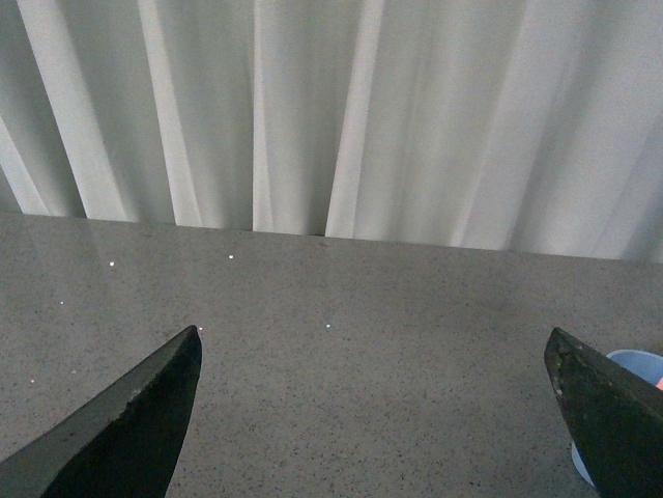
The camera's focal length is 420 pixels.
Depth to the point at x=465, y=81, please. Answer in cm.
~53.7 cm

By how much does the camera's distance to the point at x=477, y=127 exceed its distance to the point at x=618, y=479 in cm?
~49.2 cm

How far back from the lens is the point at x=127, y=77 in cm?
~57.0 cm

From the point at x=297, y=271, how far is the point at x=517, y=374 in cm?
~30.7 cm

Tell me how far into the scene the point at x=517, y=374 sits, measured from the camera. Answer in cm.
~44.6 cm

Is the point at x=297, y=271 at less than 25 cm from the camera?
No

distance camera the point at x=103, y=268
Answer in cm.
~58.0 cm

